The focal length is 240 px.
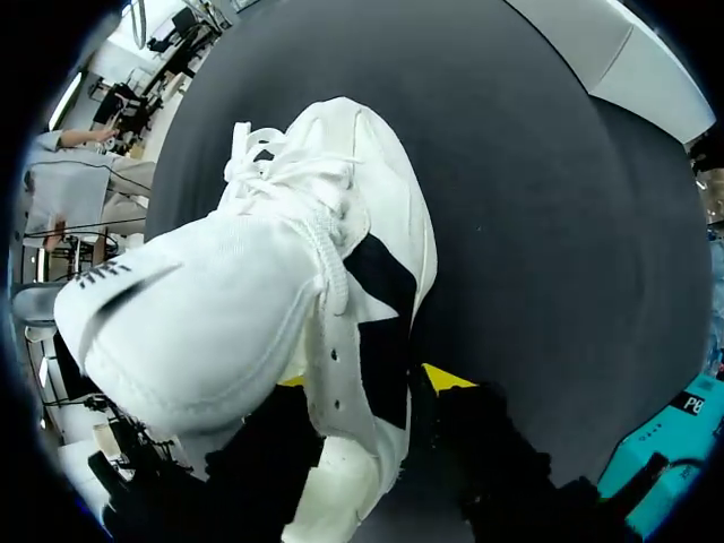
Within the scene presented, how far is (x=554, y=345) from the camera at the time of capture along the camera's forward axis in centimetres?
14.2

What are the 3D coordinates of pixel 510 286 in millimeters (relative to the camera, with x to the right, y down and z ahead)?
(94, 6, 151)

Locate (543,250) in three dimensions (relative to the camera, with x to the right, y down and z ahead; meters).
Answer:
(0.122, -0.021, 0.145)

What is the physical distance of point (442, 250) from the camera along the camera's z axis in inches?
6.36

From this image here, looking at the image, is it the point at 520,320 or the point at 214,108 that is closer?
the point at 520,320

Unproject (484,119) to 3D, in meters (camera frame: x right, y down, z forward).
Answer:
(0.089, -0.134, 0.153)

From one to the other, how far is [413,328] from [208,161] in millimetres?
307

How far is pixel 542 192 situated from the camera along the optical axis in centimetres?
14.5

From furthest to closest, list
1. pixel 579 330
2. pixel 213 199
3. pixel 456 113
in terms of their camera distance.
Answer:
pixel 213 199 > pixel 456 113 > pixel 579 330

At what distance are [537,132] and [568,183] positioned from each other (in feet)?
0.170

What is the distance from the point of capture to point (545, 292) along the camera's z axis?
0.475ft

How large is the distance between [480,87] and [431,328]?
22.1 cm

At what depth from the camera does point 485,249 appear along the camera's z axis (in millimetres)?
155

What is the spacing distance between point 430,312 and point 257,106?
29.8 cm

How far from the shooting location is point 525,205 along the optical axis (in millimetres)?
148

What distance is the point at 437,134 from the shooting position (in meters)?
0.162

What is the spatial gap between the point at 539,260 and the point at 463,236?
62 mm

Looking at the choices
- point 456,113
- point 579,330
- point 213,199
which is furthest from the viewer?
point 213,199

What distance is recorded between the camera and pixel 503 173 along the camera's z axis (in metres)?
0.152

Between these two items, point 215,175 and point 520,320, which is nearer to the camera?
point 520,320

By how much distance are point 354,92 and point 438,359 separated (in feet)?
0.813

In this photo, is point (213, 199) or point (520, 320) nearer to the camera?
point (520, 320)

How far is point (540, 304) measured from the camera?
0.146 meters
